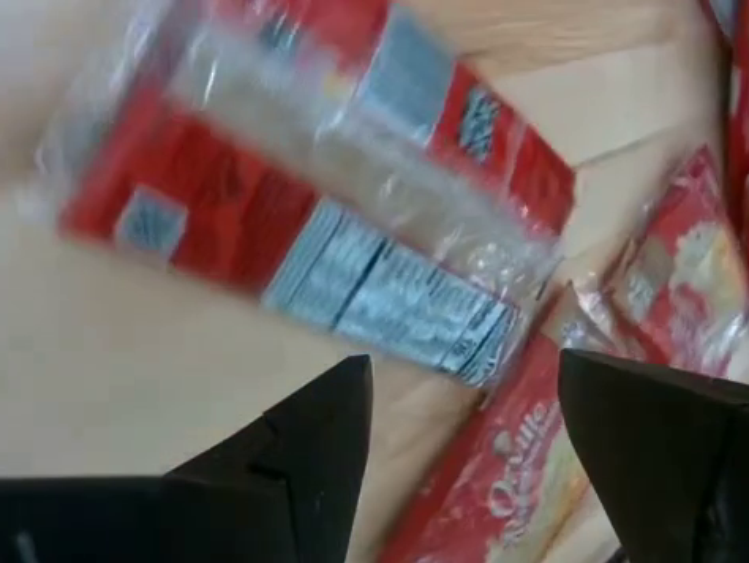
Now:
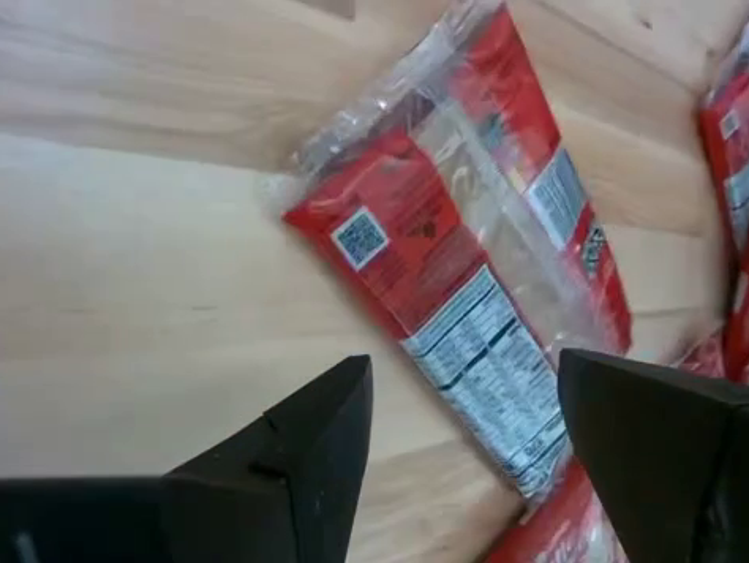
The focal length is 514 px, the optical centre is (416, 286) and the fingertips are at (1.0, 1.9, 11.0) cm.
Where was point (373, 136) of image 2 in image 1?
[122, 103]
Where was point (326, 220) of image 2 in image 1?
[102, 216]
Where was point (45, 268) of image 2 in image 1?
out of view
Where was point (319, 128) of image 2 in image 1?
[54, 114]
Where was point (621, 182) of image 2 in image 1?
[528, 13]
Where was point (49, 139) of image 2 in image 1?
out of view
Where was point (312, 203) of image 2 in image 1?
[78, 203]
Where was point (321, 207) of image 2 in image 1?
[90, 204]
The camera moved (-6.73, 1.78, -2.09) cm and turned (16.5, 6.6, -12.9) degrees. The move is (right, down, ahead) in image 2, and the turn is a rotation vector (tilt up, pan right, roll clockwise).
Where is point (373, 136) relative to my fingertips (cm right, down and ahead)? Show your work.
In image 1: (122, 103)
Lens distortion: small
Corrected for the turn = (122, 103) rotated by (-16.5, -6.6, 12.9) degrees = (98, 185)
Disparity in x = 98 - 373 = -275 px
Pixels from centre = 98 - 416 = -318 px
Depth = (focal length * move right - pixels from centre * move ahead) / disparity = (514 * (-6.73) - (-318) * (-2.09)) / (-275) = (-3459.22 - 664.62) / (-275) = -4123.84 / (-275) = 15.0 cm
Right of the camera = (x - centre x) * depth / focal length = (373 - 416) * 15.0 / 514 = -1.3 cm
Down from the camera = (y - centre y) * depth / focal length = (136 - 286) * 15.0 / 514 = -4.4 cm
Offset = (right, down, depth) - fingertips = (-1.3, -4.4, 15.0) - (1.0, 1.9, 11.0) = (-2.3, -6.3, 4.0) cm
Between the fingers? no
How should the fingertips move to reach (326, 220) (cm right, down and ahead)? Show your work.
In image 1: (102, 216)
Lens distortion: small
Corrected for the turn = (102, 216) rotated by (-16.5, -6.6, 12.9) degrees = (30, 284)
Disparity in x = 30 - 326 = -296 px
Pixels from centre = 30 - 416 = -386 px
Depth = (focal length * move right - pixels from centre * move ahead) / disparity = (514 * (-6.73) - (-386) * (-2.09)) / (-296) = (-3459.22 - 806.74) / (-296) = -4265.96 / (-296) = 14.4 cm
Right of the camera = (x - centre x) * depth / focal length = (326 - 416) * 14.4 / 514 = -2.5 cm
Down from the camera = (y - centre y) * depth / focal length = (220 - 286) * 14.4 / 514 = -1.8 cm
Offset = (right, down, depth) - fingertips = (-2.5, -1.8, 14.4) - (1.0, 1.9, 11.0) = (-3.5, -3.7, 3.4) cm
Between the fingers? no
